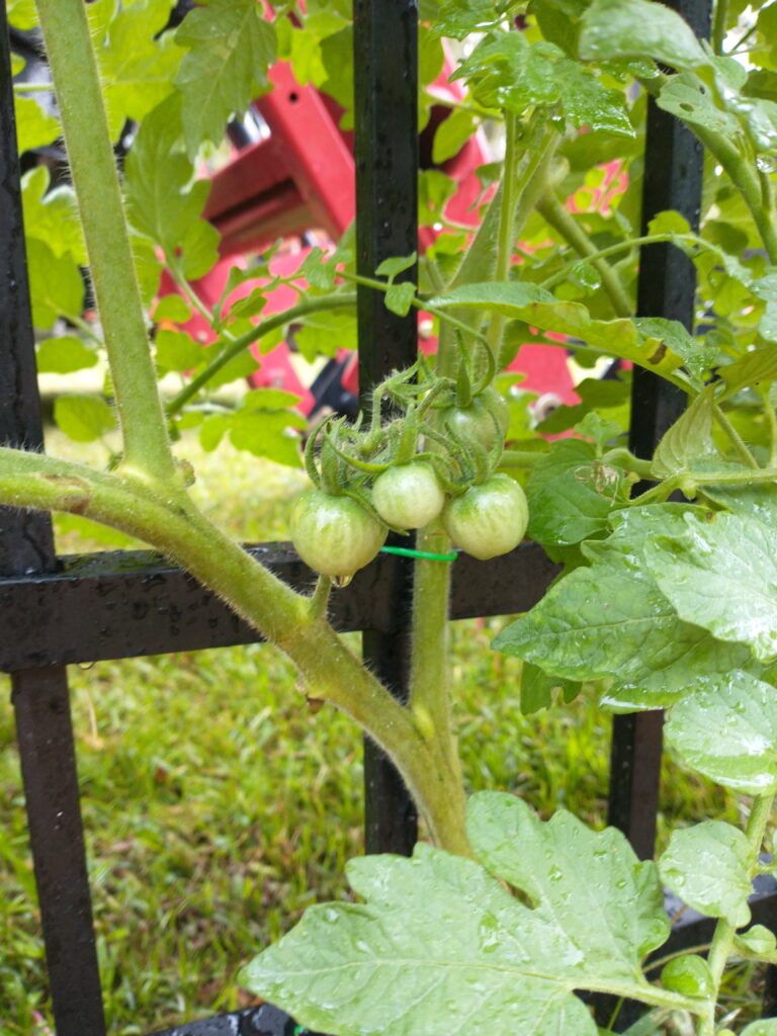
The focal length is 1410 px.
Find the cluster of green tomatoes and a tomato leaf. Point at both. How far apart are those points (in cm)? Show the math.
Cluster of green tomatoes: pixel (409, 477), depth ≈ 44.4 cm
Tomato leaf: pixel (620, 621), depth ≈ 44.8 cm
Difference across the image ≈ 8.2 cm
Depth difference = 44.8 - 44.4 = 0.4 cm
Straight-line distance = sqrt(difference across the image^2 + depth difference^2) = sqrt(8.2^2 + 0.4^2) = 8.2 cm
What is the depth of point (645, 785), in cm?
75.6
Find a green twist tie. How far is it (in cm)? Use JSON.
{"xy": [420, 554], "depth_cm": 55.2}
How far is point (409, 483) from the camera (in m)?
0.443
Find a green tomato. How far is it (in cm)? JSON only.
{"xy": [335, 533], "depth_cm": 45.8}
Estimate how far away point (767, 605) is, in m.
0.412
